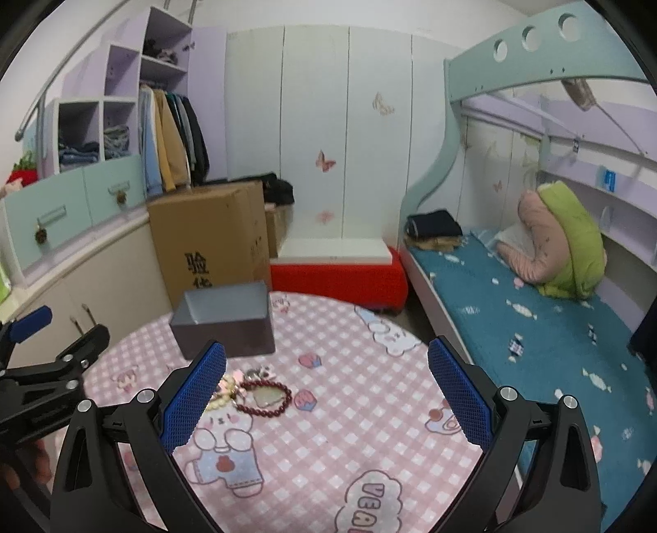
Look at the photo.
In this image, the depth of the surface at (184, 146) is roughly 42.9 in.
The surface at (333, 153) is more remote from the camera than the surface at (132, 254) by 24.3 in.
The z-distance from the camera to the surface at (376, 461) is 8.0 in.
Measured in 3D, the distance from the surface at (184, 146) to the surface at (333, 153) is 34.4 in.
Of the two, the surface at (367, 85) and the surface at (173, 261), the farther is the surface at (367, 85).
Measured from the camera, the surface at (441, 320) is 37.8 in away.
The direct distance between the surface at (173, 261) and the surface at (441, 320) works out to 46.0 in.
